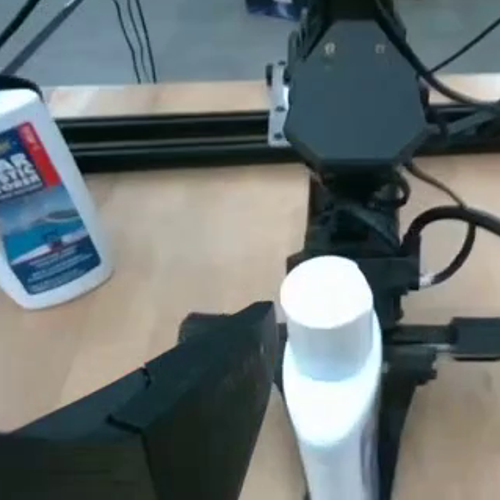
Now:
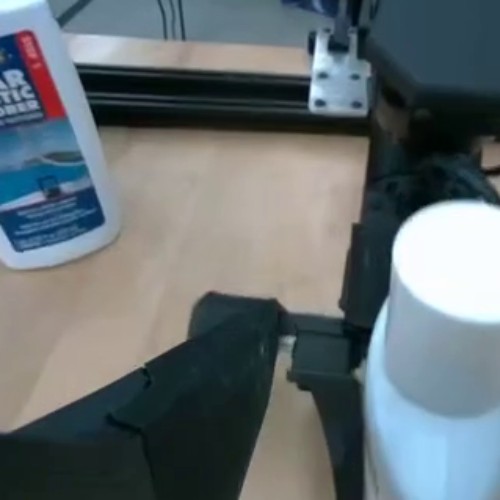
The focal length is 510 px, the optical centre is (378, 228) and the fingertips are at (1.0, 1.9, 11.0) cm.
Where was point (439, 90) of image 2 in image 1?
[336, 162]
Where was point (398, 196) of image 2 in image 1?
[330, 228]
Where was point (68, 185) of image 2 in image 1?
[68, 237]
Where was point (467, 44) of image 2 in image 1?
[359, 129]
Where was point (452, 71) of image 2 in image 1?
[348, 150]
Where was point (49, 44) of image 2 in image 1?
[44, 130]
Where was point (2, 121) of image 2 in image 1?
[11, 194]
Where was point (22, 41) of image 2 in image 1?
[23, 131]
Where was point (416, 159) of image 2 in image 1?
[337, 201]
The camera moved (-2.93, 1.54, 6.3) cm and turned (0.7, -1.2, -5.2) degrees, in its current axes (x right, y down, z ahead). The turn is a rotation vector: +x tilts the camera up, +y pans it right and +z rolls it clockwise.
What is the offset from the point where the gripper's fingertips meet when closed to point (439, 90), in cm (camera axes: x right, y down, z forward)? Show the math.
In image 1: (336, 162)
Lens distortion: small
Corrected for the turn = (336, 162) rotated by (-0.7, 1.2, 5.2) degrees = (353, 165)
Disparity in x = 353 − 439 = -86 px
Pixels from centre = 353 − 378 = -25 px
Depth = (focal length × move right − pixels from centre × move ahead) ÷ disparity = (510 × (-2.93) − (-25) × 6.3) ÷ (-86) = (-1494.3 − (-157.5)) ÷ (-86) = -1336.8 ÷ (-86) = 15.5 cm
Right of the camera = (x − centre x) × depth ÷ focal length = (439 − 378) × 15.5 ÷ 510 = 1.9 cm
Down from the camera = (y − centre y) × depth ÷ focal length = (90 − 228) × 15.5 ÷ 510 = -4.2 cm
Offset = (right, down, depth) − fingertips = (1.9, -4.2, 15.5) − (1.0, 1.9, 11.0) = (0.9, -6.1, 4.5) cm
Between the fingers? no
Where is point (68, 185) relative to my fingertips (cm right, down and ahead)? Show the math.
In image 1: (68, 237)
Lens distortion: small
Corrected for the turn = (68, 237) rotated by (-0.7, 1.2, 5.2) degrees = (83, 216)
Disparity in y = 216 − 185 = 31 px
Pixels from centre = 216 − 228 = -12 px
Depth = (focal length × move down − pixels from centre × move ahead) ÷ disparity = (510 × 1.54 − (-12) × 6.3) ÷ 31 = (785.4 − (-75.6)) ÷ 31 = 861 ÷ 31 = 27.8 cm
Right of the camera ≈ -17.1 cm
Down from the camera ≈ -2.3 cm
Offset = (right, down, depth) − fingertips = (-17.1, -2.3, 27.8) − (1.0, 1.9, 11.0) = (-18.1, -4.2, 16.8) cm
Between the fingers? no
